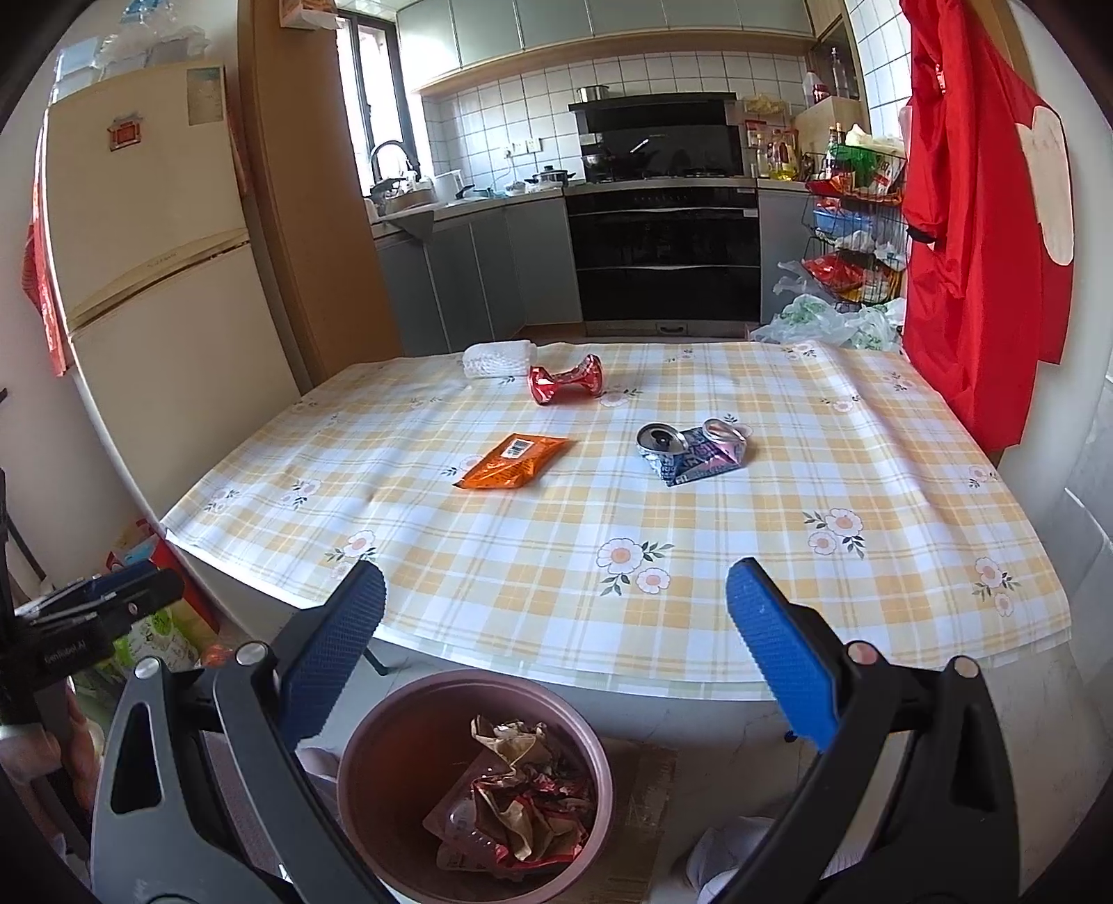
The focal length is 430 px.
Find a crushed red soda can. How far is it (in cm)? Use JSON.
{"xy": [585, 375], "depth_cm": 54.9}
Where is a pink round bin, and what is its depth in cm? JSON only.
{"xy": [411, 748], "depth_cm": 37.1}
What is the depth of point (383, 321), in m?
1.079
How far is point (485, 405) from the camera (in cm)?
62.0
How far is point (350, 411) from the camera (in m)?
0.687
